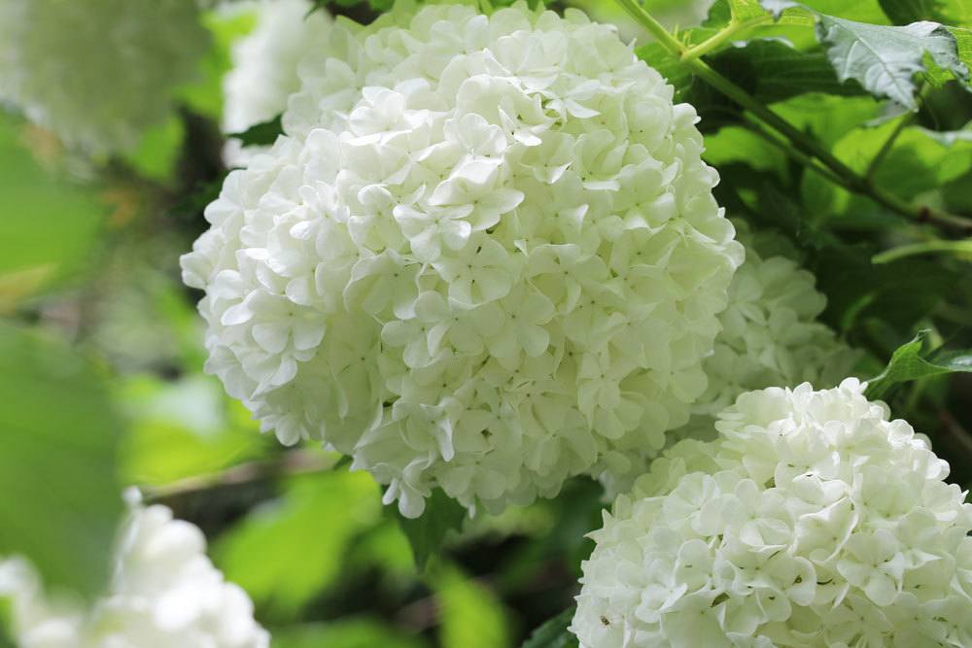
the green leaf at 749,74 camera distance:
336 millimetres
